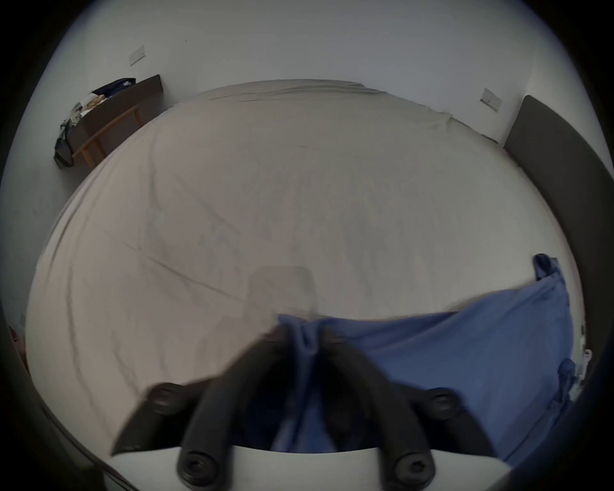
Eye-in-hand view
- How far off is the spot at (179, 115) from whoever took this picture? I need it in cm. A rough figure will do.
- approximately 46 centimetres
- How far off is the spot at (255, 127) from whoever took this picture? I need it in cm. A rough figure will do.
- approximately 31 centimetres
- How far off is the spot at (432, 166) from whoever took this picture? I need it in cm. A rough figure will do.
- approximately 25 centimetres
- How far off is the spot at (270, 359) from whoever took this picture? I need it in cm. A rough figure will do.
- approximately 7 centimetres
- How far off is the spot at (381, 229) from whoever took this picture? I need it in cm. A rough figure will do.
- approximately 17 centimetres
